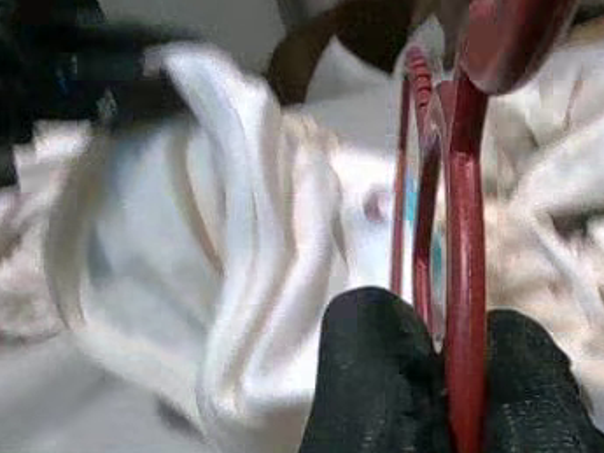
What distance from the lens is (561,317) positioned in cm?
28.2

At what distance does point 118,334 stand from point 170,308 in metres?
0.034

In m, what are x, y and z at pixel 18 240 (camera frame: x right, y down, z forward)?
(-0.227, 0.013, 0.602)

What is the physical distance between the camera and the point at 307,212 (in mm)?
290

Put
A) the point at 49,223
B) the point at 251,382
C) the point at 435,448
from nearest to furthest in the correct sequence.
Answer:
the point at 435,448
the point at 251,382
the point at 49,223

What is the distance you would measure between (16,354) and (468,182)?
1.665ft

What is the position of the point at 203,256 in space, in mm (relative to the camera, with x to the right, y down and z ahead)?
(-39, 13, 292)

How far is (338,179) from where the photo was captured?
0.307 m

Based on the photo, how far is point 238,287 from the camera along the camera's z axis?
265mm

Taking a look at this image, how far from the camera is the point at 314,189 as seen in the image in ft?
0.972

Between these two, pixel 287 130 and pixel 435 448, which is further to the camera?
pixel 287 130

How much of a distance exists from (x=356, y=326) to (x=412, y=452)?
20mm

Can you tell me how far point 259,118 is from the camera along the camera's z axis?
28.2 cm

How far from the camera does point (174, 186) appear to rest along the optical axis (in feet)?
0.978

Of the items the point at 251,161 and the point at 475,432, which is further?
the point at 251,161

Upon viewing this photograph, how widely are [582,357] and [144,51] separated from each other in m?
0.213

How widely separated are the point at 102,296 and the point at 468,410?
0.283m

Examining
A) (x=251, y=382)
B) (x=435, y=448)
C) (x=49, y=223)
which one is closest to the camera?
(x=435, y=448)

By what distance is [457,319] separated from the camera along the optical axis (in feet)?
0.227

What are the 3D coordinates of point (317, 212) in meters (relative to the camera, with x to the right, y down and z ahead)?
(0.007, -0.005, 0.291)

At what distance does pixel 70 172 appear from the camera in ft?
1.042

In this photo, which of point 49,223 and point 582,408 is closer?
point 582,408

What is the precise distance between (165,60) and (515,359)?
24.9 centimetres
